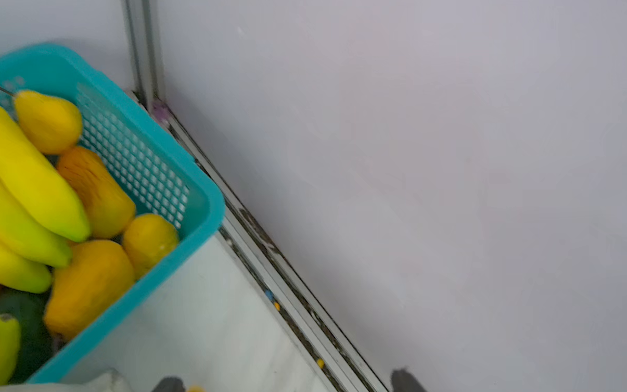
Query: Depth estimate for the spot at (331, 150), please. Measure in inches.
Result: Approx. 11.8 inches.
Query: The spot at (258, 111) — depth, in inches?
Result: Approx. 13.6 inches.
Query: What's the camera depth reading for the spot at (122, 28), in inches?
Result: Approx. 16.0 inches.
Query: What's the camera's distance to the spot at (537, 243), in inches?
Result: Approx. 8.6 inches.
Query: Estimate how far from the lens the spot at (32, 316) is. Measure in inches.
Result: Approx. 10.3 inches.
